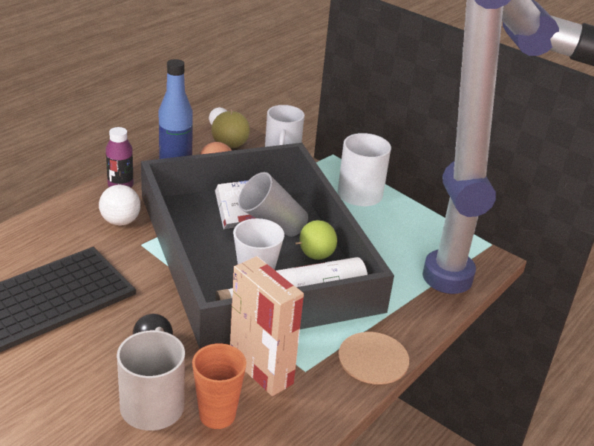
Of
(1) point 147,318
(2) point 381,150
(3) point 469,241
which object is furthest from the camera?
(2) point 381,150

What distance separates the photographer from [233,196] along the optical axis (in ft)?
4.824

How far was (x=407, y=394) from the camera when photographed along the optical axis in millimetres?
2359

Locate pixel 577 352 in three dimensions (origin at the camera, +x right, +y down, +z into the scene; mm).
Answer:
(846, 391, 2599)

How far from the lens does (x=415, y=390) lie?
2332 millimetres

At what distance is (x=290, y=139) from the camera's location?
5.370ft

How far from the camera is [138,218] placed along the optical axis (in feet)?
4.887

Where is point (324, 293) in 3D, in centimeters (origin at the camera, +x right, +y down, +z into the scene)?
(4.0, 10.3, 126.4)

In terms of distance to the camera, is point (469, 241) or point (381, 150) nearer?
point (469, 241)

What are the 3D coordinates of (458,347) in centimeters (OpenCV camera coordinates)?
(40.6, 31.3, 216.4)

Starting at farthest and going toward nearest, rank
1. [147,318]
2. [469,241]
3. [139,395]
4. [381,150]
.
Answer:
[381,150]
[469,241]
[147,318]
[139,395]

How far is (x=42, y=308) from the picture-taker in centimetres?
126.1

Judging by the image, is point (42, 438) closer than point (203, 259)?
Yes

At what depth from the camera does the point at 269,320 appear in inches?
43.93

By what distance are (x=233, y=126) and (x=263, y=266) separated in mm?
576

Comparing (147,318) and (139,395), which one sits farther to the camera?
(147,318)

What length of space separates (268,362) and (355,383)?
0.455 ft

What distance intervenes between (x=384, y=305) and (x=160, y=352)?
1.206ft

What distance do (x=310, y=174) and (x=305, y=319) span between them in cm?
34.5

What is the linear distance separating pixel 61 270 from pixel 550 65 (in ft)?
3.311

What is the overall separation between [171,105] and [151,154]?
193 mm

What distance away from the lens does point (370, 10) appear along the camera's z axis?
190.8 centimetres

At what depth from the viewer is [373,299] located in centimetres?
130.9
